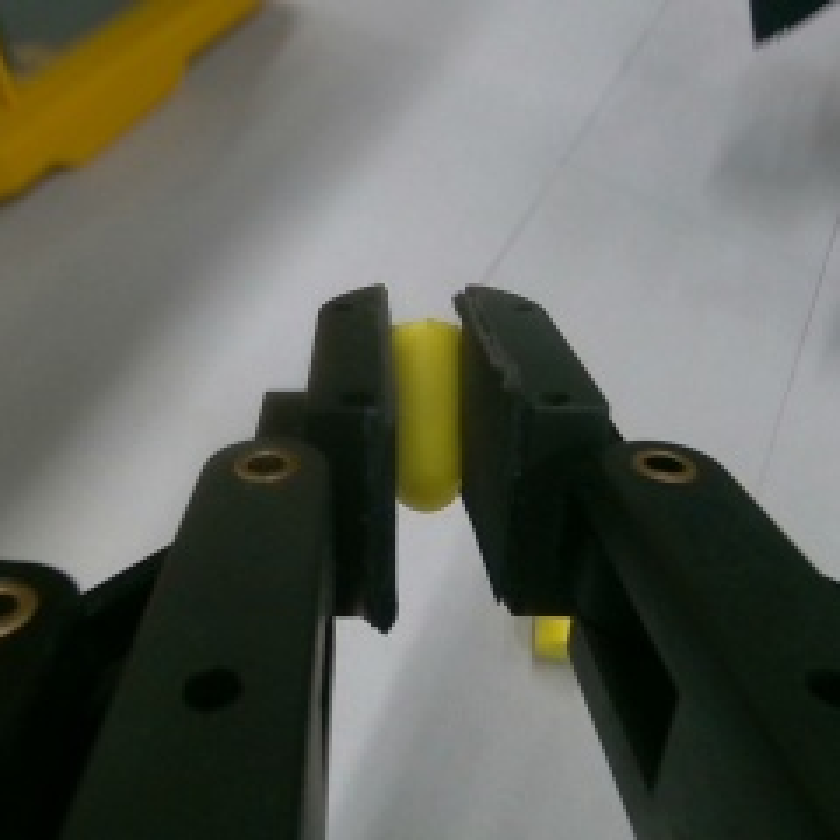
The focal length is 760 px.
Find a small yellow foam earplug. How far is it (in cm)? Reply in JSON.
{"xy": [425, 341], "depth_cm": 10.0}
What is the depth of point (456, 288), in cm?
22.9
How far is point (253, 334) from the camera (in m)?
0.21
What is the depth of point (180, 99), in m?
0.27
